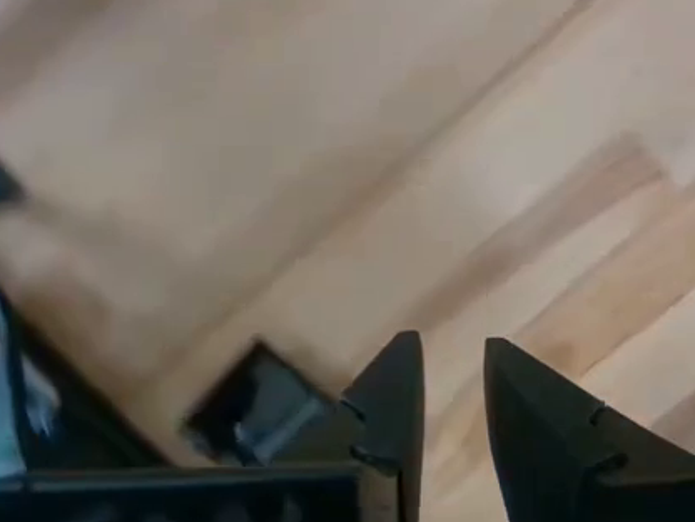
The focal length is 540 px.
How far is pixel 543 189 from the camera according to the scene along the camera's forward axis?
0.25m

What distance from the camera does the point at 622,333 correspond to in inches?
10.12

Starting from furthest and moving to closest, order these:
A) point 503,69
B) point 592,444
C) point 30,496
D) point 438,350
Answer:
point 438,350 > point 503,69 > point 592,444 > point 30,496

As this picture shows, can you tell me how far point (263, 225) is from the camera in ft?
0.86

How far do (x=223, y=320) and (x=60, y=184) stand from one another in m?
0.10

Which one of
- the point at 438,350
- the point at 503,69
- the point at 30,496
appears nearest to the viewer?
the point at 30,496

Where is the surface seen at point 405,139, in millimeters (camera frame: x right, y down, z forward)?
(27, -57, 252)

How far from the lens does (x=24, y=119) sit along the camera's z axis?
0.26 metres

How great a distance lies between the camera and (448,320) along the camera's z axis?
0.26 meters

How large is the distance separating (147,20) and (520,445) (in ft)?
0.82

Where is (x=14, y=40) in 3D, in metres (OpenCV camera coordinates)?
(-0.148, -0.098, 0.259)

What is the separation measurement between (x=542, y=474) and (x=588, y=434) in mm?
11

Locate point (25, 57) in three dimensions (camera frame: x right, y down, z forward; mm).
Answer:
(-143, -91, 260)

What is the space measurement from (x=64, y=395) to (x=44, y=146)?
115 millimetres

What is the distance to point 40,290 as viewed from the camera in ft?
0.90

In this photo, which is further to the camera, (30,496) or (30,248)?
(30,248)

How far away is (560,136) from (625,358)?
11.6 centimetres

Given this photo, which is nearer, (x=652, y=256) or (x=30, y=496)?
(x=30, y=496)

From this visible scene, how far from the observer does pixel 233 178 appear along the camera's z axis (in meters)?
0.26

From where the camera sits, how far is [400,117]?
0.25m

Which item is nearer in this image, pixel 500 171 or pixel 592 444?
pixel 592 444

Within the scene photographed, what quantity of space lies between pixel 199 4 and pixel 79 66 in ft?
0.20

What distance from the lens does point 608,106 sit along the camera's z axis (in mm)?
243
